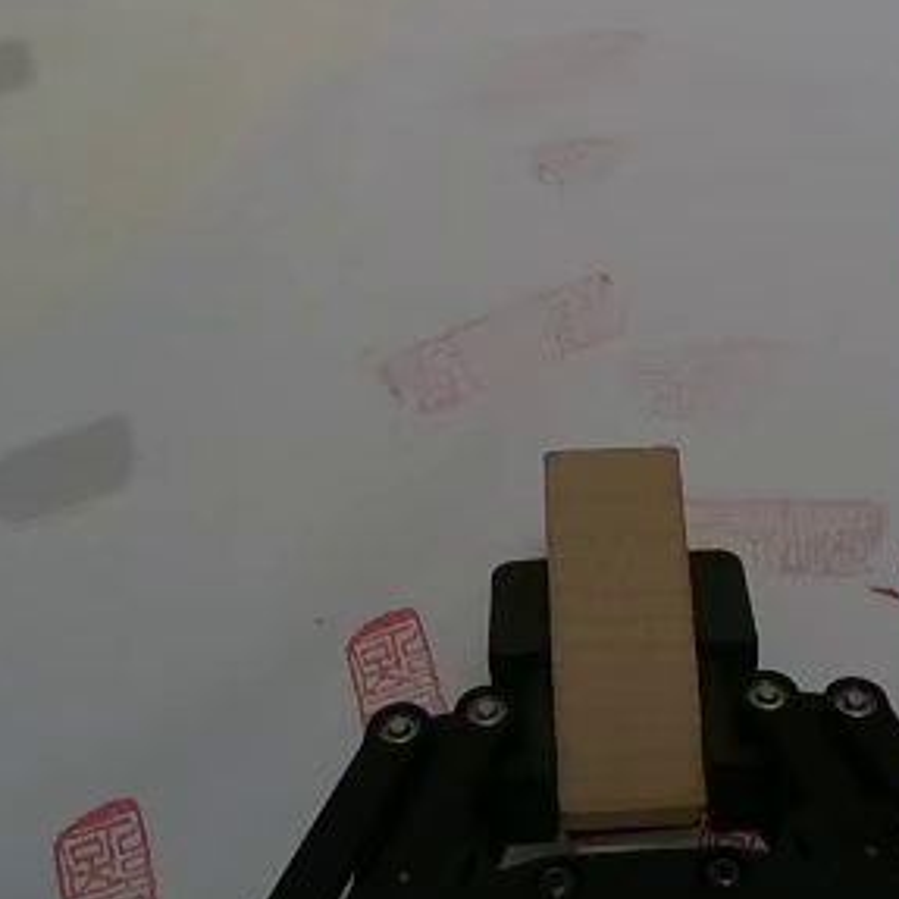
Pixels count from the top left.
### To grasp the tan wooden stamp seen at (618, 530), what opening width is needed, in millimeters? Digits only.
18

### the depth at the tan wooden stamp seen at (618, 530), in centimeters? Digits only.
16.2

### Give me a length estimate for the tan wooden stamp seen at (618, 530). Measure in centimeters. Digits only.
4.7

